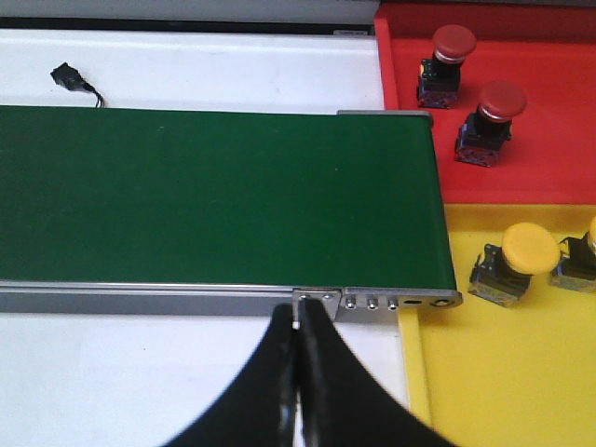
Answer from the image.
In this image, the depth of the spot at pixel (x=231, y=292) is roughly 306 millimetres.
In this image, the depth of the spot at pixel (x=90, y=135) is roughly 357 millimetres.
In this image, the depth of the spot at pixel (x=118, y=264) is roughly 310 millimetres.
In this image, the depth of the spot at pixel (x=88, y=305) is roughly 338 millimetres.
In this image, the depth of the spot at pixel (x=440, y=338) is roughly 350 millimetres.
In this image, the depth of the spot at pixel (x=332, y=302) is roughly 312 millimetres.
